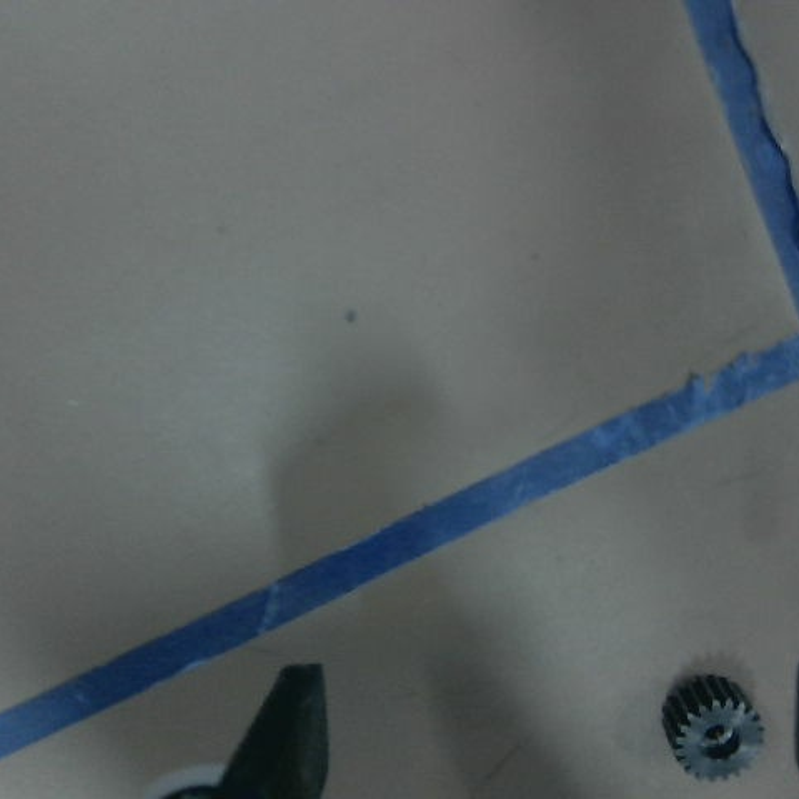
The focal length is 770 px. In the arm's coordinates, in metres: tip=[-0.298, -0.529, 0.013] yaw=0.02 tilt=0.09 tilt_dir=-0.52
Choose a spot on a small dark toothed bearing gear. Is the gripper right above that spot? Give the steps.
Small dark toothed bearing gear: at (714, 731)
Going straight down, the gripper lands at: (541, 632)
Offset right in the image: about 0.041 m
Offset up in the image: about -0.025 m
Image right, in the arm's axes = (cos(yaw), sin(yaw)) = (cos(0.02), sin(0.02)) = (1.000, 0.020)
Image up, in the arm's axes = (-sin(yaw), cos(yaw)) = (-0.020, 1.000)
Move = offset right * image right + offset up * image up = 0.041 * (1.000, 0.020) + (-0.025) * (-0.020, 1.000) = (0.042, -0.024) m
New position = tip + move = (-0.298, -0.529) + (0.042, -0.024) = (-0.256, -0.553) m
Length of the move = sqrt(0.042^2 + (-0.024)^2) = 0.048 m
Lined up (within 0.02 m)? 0.048 >= 0.02, so no
